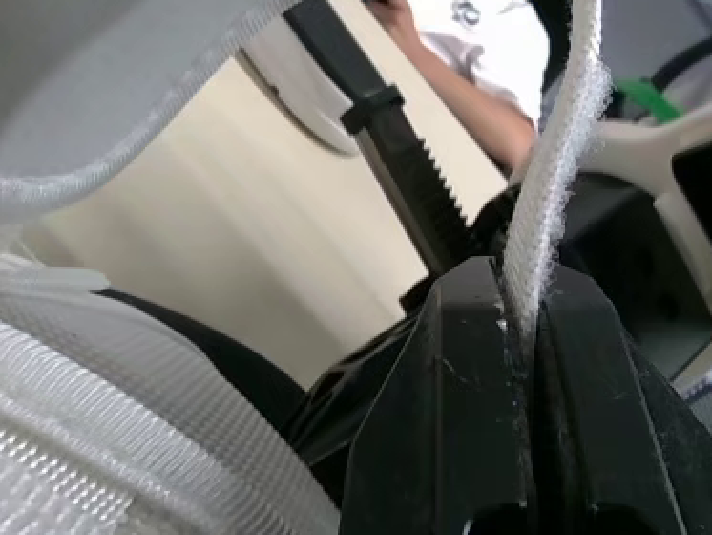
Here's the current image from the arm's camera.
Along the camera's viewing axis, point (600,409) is 6.4 centimeters out.
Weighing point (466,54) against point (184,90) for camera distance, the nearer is point (184,90).
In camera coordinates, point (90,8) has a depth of 8.2 centimeters.
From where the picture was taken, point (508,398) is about 6.4 centimeters away.
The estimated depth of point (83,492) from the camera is 7.8 centimeters.
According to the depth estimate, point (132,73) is 9.3 centimeters from the camera.
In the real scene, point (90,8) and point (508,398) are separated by 5.9 centimeters, point to point.
